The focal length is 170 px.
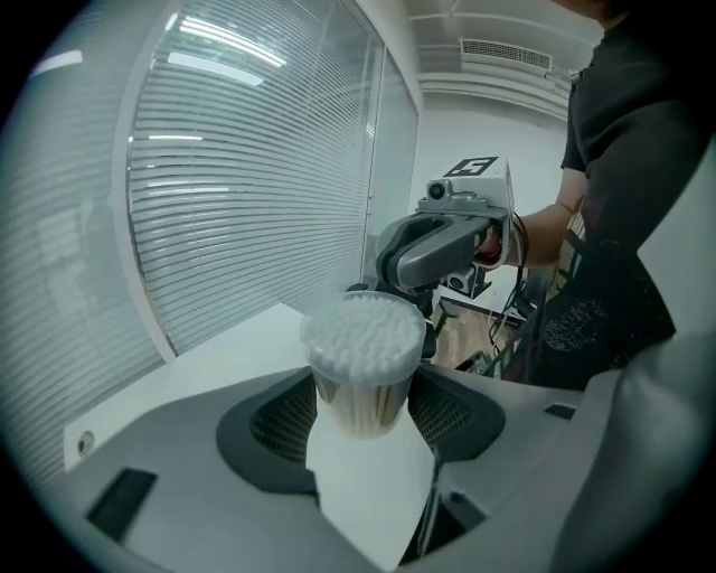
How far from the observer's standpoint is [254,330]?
1.449 ft

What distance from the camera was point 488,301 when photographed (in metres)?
1.917

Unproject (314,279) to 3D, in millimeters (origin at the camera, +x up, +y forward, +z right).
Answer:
(30, 778, -205)

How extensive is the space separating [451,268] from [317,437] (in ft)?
1.054

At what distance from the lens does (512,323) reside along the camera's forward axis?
1.812 m

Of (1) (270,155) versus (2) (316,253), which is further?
(2) (316,253)

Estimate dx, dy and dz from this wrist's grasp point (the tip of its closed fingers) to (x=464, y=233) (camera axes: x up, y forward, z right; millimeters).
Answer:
(95, 8, 76)

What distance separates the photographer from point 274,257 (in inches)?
21.78

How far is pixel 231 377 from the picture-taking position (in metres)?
0.296

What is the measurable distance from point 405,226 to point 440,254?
61 mm

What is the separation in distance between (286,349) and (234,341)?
0.157 metres

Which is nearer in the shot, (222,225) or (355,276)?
(222,225)

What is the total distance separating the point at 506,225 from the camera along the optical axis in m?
0.124

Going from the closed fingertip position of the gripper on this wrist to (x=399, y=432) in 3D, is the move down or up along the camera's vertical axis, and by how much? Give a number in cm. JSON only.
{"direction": "down", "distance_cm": 22.3}

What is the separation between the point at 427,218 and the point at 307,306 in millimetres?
705

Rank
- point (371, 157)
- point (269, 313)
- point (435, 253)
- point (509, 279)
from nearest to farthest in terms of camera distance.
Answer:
point (435, 253), point (269, 313), point (371, 157), point (509, 279)

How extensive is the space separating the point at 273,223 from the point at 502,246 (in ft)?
1.928

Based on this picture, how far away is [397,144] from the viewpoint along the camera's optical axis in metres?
1.126

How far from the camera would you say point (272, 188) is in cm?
45.8

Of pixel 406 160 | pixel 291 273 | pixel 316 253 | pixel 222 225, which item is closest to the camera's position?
pixel 222 225

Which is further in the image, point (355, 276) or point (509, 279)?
point (509, 279)

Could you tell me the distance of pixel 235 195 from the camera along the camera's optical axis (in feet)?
1.206

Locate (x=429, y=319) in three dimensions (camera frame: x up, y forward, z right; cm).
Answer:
(-23.9, 112.6, 49.6)

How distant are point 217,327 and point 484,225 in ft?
2.105

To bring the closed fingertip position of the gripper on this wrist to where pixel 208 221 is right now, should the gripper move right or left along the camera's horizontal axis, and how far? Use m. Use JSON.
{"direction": "left", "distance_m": 0.387}

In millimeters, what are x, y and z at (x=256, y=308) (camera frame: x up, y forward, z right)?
(-79, 536, -355)

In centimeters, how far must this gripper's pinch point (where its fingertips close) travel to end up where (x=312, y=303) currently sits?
73.5
